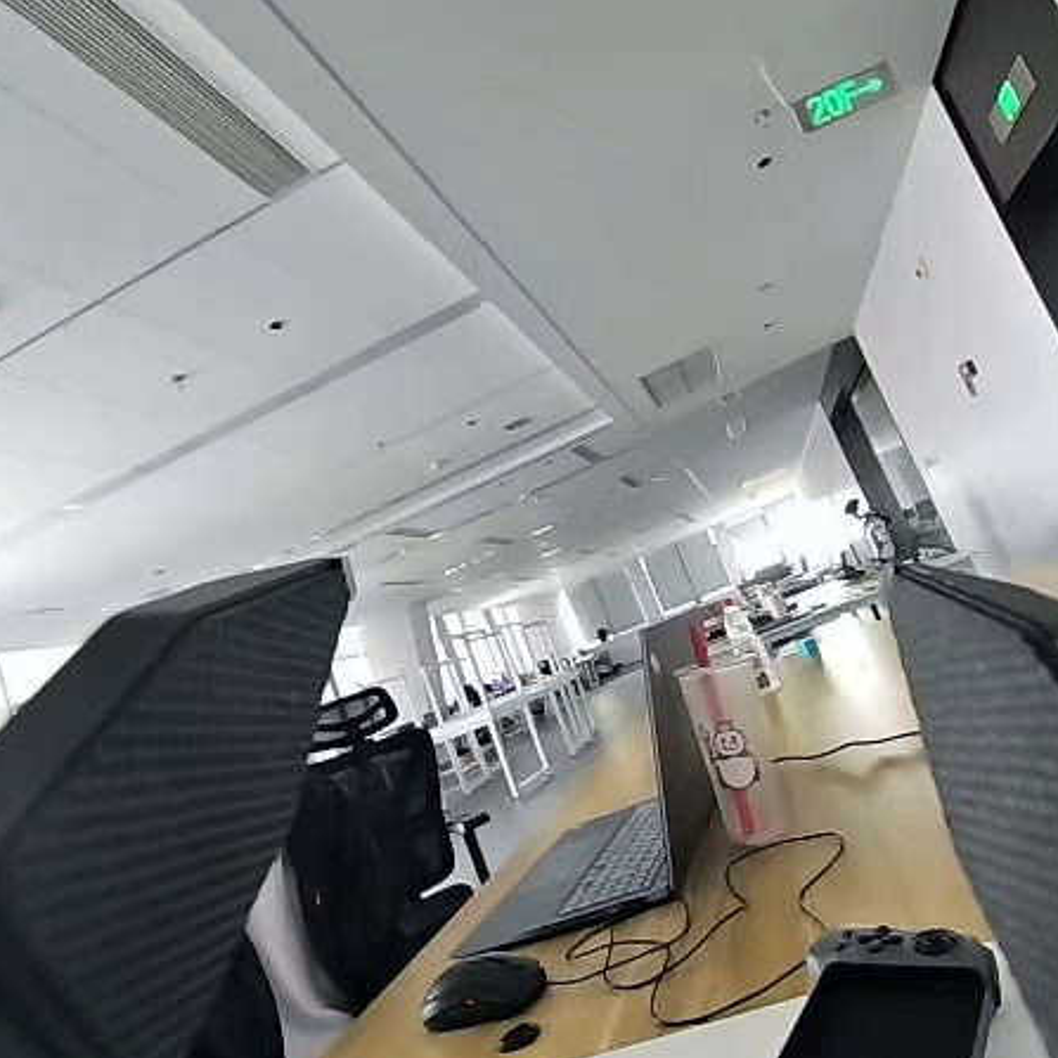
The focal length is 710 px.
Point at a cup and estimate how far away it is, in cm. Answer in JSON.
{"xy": [720, 768], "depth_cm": 69.0}
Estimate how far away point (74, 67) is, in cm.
160.0
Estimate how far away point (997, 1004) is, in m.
0.336
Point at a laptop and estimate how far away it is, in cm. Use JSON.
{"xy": [635, 848], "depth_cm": 78.0}
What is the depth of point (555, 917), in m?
0.684
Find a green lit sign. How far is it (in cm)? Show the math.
Position in the image: (848, 98)
Endpoints: (796, 120), (890, 75)
Apparent size = sqrt((890 - 796)**2 + (120 - 75)**2) = 104 px
True size ~ 33.4 cm
Distance = focal length * true size / apparent size = 710 * 33.4 / 104 = 228.0 cm
